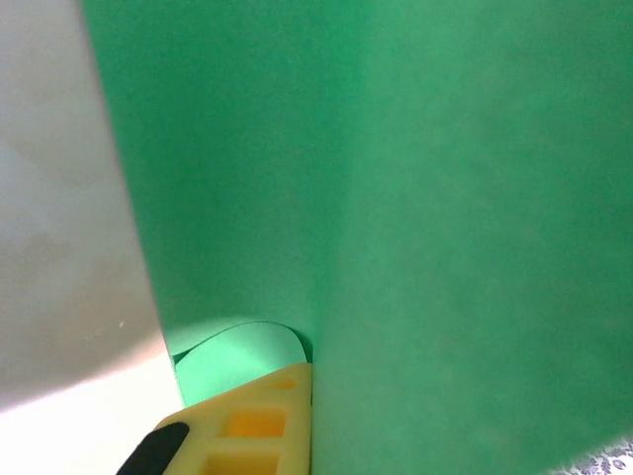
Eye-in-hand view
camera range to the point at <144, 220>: 7.7 cm
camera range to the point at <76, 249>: 7.0 cm
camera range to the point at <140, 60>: 6.4 cm
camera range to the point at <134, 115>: 6.7 cm
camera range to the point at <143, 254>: 8.1 cm
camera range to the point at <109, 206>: 7.0 cm
